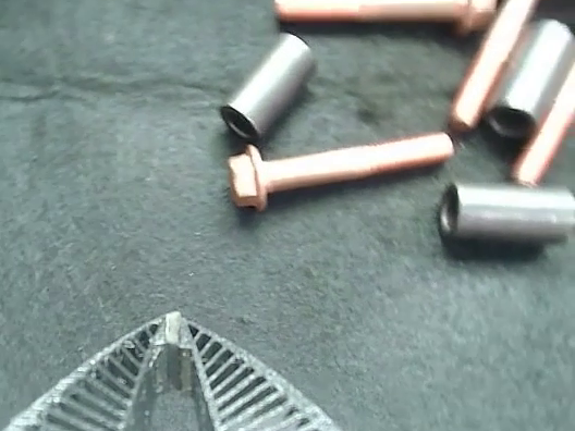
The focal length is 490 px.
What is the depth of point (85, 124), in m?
0.177
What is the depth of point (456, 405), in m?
0.144
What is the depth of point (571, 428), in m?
0.140
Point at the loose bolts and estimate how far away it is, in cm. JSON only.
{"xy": [346, 168], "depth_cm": 15.6}
